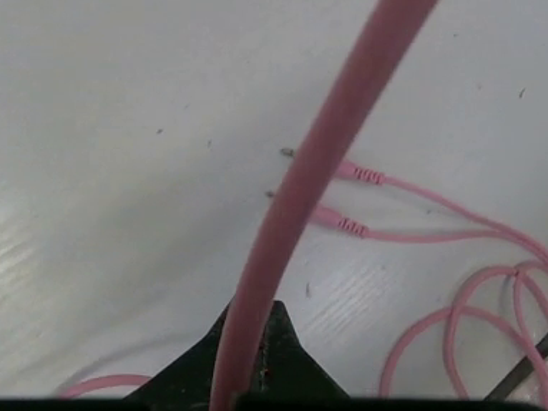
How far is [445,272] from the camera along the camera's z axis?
288 mm

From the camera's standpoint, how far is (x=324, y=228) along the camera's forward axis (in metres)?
0.266

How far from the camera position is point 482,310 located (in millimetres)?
295

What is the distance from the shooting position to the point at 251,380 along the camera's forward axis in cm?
8.6

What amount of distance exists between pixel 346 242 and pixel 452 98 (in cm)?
9.8

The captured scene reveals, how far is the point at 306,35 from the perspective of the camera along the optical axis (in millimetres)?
271

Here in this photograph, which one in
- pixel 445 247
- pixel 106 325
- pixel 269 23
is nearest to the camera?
pixel 106 325

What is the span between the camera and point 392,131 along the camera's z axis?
28.3 centimetres

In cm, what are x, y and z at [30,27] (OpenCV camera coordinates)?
(-9.7, -7.0, 22.9)

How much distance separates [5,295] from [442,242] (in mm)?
206

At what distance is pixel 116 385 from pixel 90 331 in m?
0.025

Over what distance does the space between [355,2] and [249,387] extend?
0.239 m

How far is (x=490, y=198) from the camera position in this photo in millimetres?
301

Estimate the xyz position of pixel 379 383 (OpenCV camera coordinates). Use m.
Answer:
(0.052, 0.087, 0.270)

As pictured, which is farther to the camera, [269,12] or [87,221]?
[269,12]

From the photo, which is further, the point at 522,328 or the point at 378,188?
the point at 522,328

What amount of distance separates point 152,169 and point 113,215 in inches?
1.00

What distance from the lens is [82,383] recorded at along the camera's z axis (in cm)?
22.3

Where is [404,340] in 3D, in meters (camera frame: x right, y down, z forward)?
(0.064, 0.067, 0.273)

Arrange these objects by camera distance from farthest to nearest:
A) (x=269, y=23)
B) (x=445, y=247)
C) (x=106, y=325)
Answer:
1. (x=445, y=247)
2. (x=269, y=23)
3. (x=106, y=325)

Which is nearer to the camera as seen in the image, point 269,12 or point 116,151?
point 116,151

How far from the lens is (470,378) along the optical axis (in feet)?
0.949

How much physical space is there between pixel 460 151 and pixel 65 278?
20.4 centimetres
